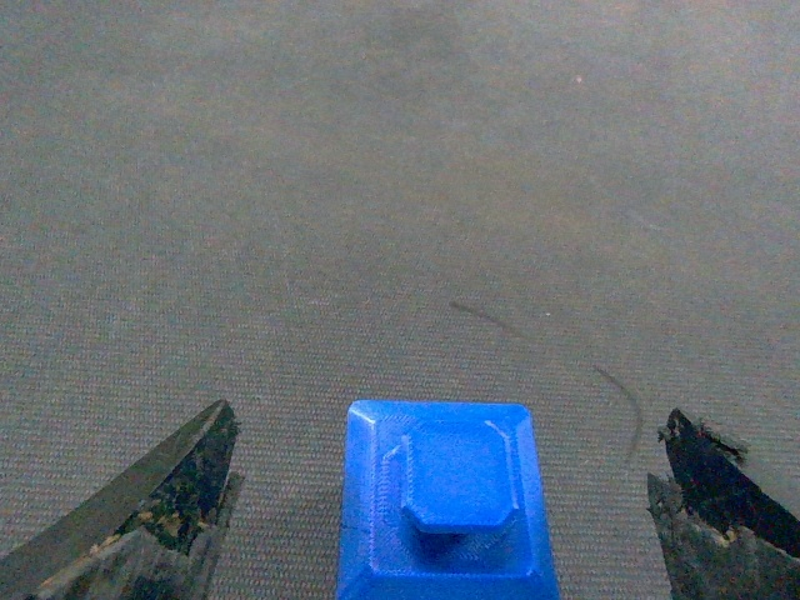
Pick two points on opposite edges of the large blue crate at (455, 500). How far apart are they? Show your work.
Actual size ≈ 4.0 cm
Endpoints: (343, 500), (543, 500)
Size in the image = 543 − 343 = 200 px
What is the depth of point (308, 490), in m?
0.178
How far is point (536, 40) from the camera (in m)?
0.452
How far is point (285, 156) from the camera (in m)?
0.300
